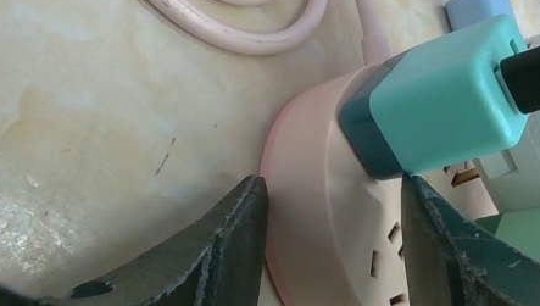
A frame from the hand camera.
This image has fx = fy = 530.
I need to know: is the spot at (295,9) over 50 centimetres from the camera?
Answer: nope
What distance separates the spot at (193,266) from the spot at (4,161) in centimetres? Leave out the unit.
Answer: 5.7
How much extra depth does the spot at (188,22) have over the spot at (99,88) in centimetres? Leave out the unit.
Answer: 2.1
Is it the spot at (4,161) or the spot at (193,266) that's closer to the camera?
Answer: spot at (193,266)
